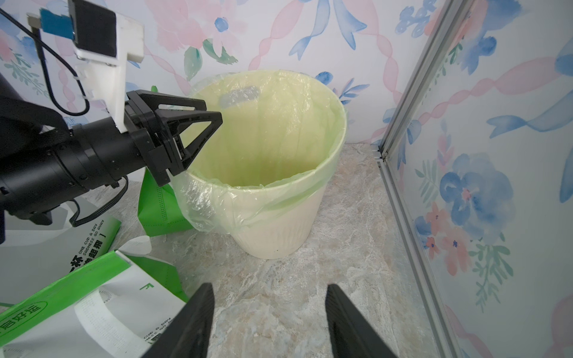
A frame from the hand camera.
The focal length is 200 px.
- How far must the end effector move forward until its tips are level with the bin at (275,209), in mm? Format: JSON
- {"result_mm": 132}
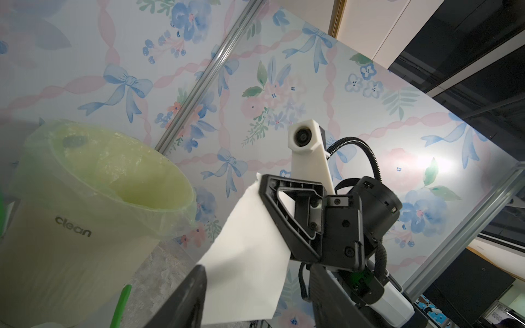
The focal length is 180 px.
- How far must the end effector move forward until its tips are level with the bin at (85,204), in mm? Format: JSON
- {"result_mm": 145}
